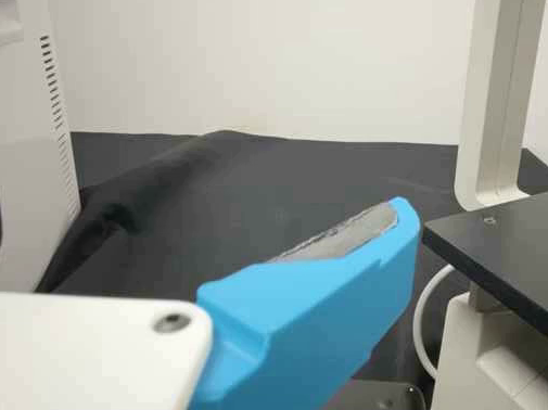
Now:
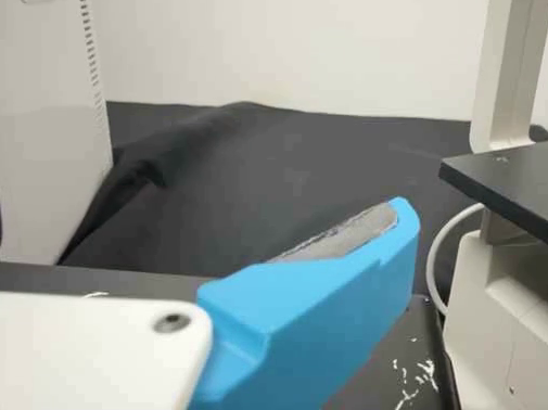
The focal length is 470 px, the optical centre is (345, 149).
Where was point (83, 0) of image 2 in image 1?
[44, 39]
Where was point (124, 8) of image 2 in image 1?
[100, 38]
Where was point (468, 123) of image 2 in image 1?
[456, 152]
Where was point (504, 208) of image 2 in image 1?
[492, 287]
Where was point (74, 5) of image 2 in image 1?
[34, 46]
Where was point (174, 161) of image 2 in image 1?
[147, 201]
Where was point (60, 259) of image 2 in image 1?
hidden
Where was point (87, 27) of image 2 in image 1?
[49, 67]
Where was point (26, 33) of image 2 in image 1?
out of view
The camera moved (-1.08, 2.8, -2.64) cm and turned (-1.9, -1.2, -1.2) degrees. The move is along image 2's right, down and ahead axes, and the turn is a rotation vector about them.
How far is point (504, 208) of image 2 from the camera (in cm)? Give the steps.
Same point in image 1: (492, 287)
Lens distortion: small
With the camera's turn undone = (492, 287) rotated by (1.9, 1.2, 1.2) degrees = (499, 274)
Disparity in y = 274 - 208 = 66 px
Pixels from centre = 274 - 149 = 125 px
Depth = (focal length × move down - pixels from centre × move ahead) / disparity = (470 × 2.8 - 125 × (-2.64)) / 66 = (1316 - (-330)) / 66 = 1646 / 66 = 24.9 cm
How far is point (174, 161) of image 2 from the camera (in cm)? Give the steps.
Same point in image 1: (147, 201)
Lens distortion: small
With the camera's turn undone = (147, 201) rotated by (1.9, 1.2, 1.2) degrees = (158, 181)
Disparity in y = 181 - 161 = 20 px
Pixels from centre = 181 - 149 = 32 px
Depth = (focal length × move down - pixels from centre × move ahead) / disparity = (470 × 2.8 - 32 × (-2.64)) / 20 = (1316 - (-84.48)) / 20 = 1400.48 / 20 = 70.0 cm
